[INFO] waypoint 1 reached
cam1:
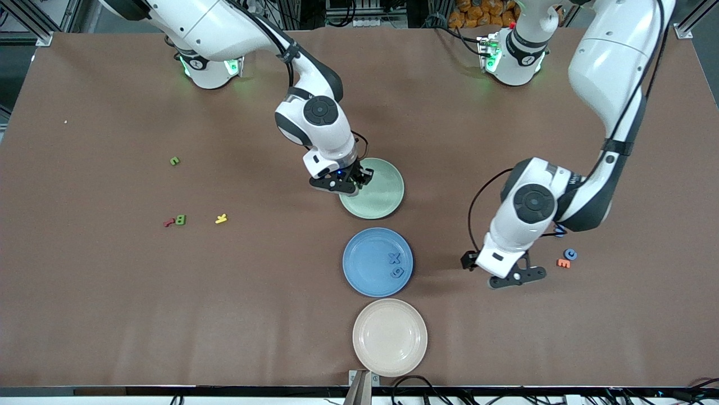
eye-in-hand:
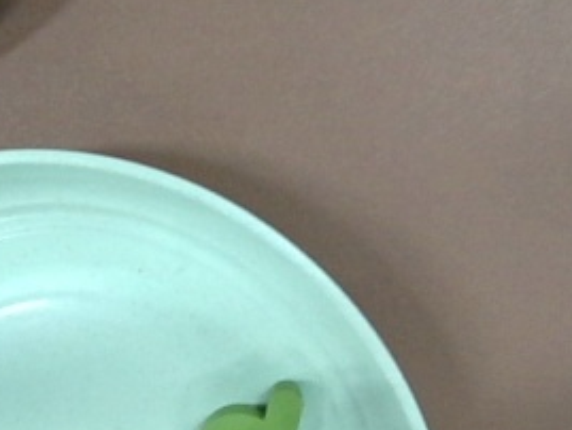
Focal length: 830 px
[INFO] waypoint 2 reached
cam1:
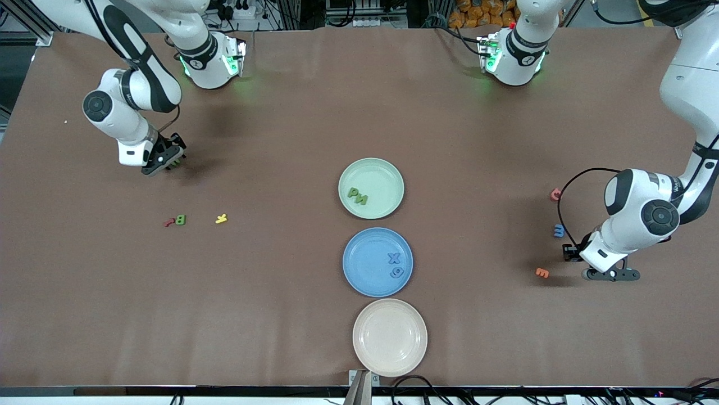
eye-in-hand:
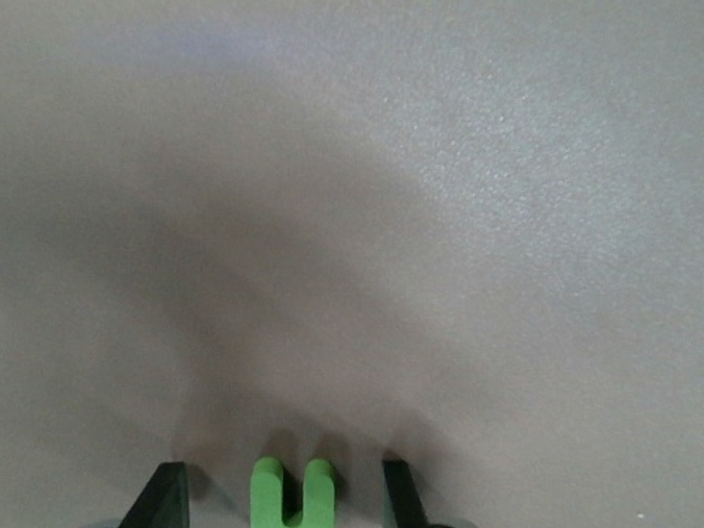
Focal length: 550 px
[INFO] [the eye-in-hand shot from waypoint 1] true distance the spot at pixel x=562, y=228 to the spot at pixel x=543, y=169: 16 mm.
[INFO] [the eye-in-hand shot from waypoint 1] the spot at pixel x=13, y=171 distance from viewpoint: 193 mm.
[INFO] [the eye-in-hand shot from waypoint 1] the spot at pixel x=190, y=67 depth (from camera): 215 mm.
